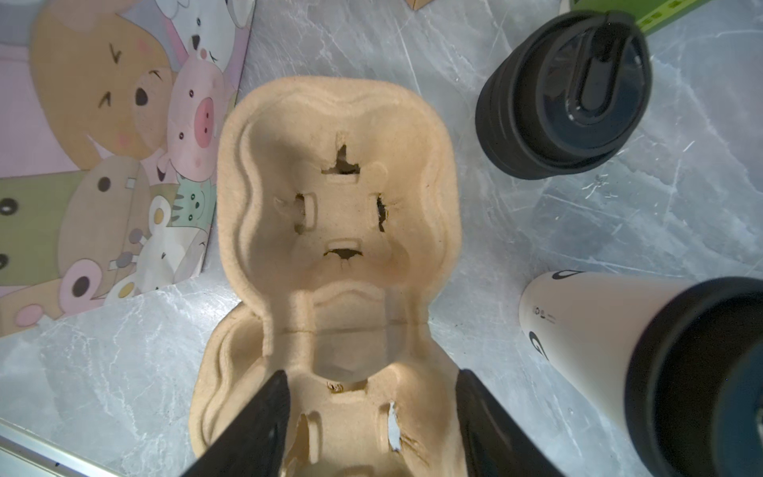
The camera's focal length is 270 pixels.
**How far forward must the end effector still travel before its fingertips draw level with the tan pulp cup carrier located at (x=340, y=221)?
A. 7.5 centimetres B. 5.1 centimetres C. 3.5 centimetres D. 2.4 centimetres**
A

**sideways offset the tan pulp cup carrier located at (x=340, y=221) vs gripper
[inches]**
Left by 0.6 inches

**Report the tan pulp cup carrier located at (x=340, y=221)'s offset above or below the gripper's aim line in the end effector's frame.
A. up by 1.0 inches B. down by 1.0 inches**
A

